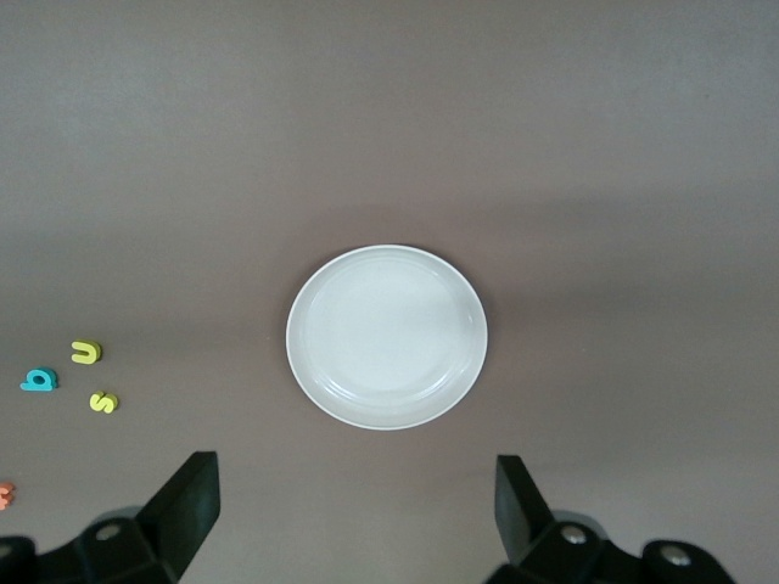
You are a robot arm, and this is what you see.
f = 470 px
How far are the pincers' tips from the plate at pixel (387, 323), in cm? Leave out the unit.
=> 31.5
